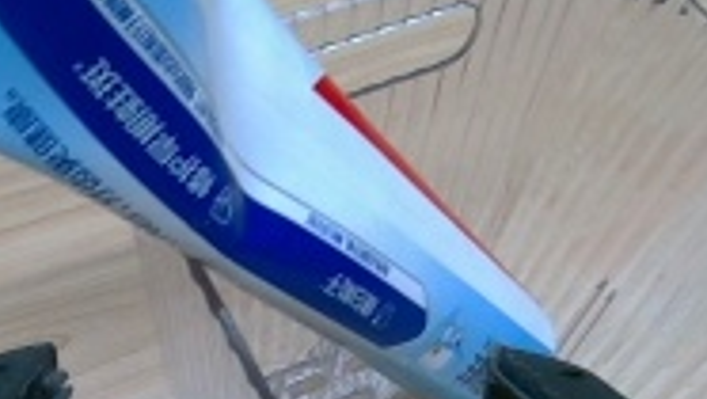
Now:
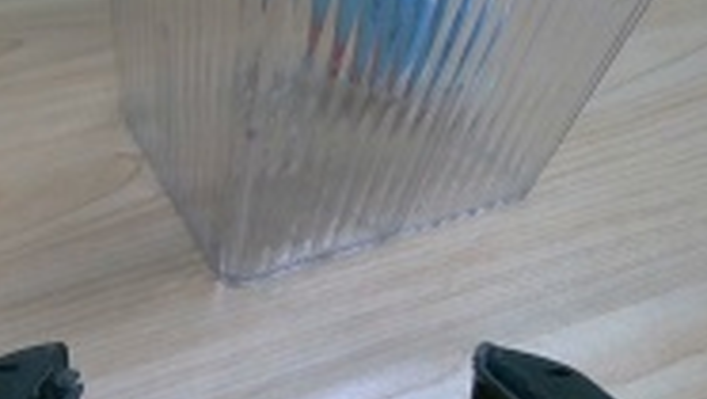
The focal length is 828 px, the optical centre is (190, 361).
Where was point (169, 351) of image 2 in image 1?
out of view
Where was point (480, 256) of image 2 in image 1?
out of view
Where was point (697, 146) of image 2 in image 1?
out of view
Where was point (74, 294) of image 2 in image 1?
out of view
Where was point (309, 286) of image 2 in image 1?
out of view
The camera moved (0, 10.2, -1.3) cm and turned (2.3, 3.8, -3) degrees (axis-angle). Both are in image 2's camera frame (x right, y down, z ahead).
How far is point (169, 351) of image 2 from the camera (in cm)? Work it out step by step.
In image 1: out of view, so can't triangulate
Depth by eye ≈ 20.0 cm
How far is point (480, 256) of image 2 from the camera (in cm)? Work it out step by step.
In image 1: out of view, so can't triangulate
Depth by eye ≈ 22.3 cm
